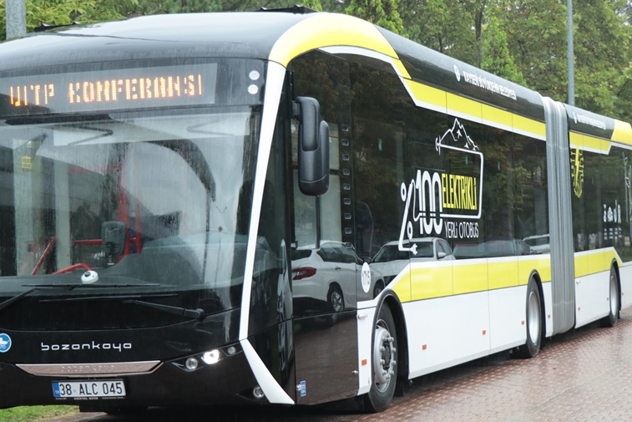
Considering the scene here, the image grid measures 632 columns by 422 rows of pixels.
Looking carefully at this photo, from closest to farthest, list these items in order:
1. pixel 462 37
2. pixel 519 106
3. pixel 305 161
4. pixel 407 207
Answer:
pixel 305 161 → pixel 407 207 → pixel 519 106 → pixel 462 37

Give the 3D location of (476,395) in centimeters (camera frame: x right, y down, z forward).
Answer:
(156, 180, 1201)

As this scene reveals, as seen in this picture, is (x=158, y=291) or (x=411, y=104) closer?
(x=158, y=291)

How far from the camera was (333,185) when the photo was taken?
9.86 meters

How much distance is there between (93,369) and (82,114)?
183 centimetres

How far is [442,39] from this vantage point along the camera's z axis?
1756 inches

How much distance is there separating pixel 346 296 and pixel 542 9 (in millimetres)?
32529

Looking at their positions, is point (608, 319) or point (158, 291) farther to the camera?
point (608, 319)

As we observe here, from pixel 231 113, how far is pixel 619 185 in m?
13.8

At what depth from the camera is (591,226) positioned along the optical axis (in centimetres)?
1897

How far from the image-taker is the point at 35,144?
897 cm

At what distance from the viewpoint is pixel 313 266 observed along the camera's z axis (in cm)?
937

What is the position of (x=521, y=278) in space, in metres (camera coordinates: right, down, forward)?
(2.53, 0.83, 15.16)

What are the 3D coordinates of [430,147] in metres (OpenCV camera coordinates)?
(1.14, -0.63, 12.19)

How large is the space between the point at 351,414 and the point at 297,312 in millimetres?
2035

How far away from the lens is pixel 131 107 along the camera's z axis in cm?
888

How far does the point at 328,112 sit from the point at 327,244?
3.52 ft

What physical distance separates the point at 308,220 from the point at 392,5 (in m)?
16.4

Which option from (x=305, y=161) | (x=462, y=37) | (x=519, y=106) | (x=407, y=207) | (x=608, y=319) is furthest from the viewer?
(x=462, y=37)

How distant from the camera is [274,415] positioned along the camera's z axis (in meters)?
11.0

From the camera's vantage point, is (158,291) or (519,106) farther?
(519,106)

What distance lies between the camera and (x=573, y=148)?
1847 cm

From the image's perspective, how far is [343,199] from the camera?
10006 mm
